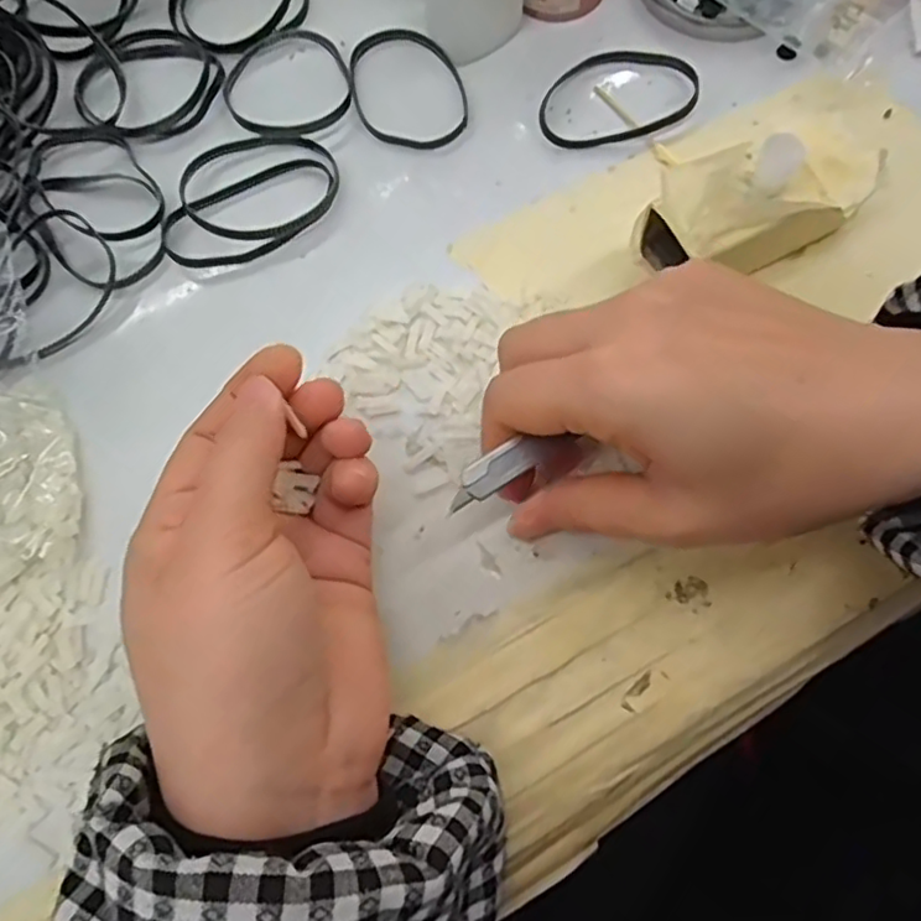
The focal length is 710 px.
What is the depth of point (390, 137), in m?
0.311
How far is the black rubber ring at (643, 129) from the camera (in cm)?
30.7
